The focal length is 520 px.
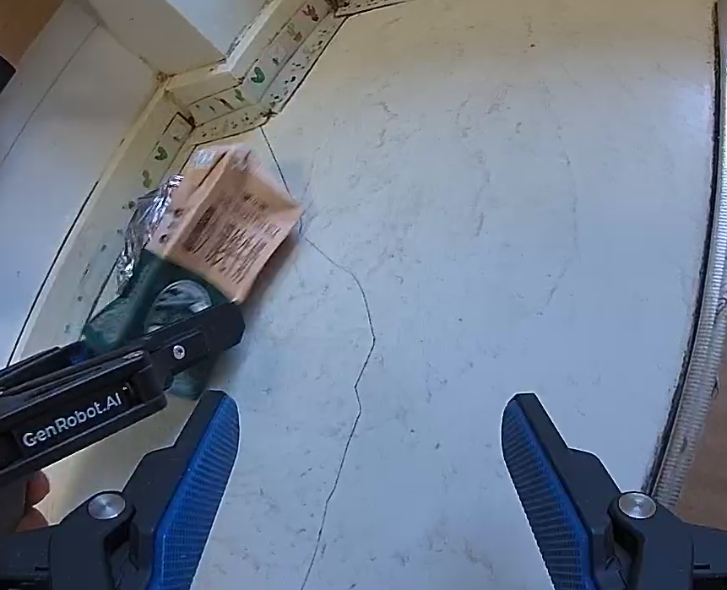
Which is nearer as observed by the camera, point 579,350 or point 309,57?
point 579,350

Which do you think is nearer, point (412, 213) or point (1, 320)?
point (412, 213)

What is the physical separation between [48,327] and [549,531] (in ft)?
1.018

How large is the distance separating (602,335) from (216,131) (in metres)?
0.263

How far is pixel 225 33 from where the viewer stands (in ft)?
0.880

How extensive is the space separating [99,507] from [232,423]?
0.141ft

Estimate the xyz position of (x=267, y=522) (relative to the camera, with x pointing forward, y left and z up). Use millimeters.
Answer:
(165, 33, -78)

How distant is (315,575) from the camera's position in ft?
0.480

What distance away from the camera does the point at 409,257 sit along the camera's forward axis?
0.181 metres

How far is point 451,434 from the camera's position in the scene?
0.144 metres

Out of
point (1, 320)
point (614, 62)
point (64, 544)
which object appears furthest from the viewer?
point (1, 320)

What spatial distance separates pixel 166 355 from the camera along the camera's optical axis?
179 millimetres

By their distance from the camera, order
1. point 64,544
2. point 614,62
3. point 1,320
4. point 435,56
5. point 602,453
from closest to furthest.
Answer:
point 64,544, point 602,453, point 614,62, point 435,56, point 1,320

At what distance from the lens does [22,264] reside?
0.912 feet

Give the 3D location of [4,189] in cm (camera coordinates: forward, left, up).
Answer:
(26.1, 22.1, 6.3)

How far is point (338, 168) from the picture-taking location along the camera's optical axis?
226mm

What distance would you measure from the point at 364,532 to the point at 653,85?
0.177 metres

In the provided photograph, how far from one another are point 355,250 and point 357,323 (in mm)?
32

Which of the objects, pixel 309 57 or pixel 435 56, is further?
pixel 309 57

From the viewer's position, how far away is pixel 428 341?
0.163 metres

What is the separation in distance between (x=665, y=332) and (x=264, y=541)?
14.1cm

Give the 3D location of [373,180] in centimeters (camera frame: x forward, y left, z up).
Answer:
(20.9, -0.4, 4.7)

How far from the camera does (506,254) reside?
0.161 meters
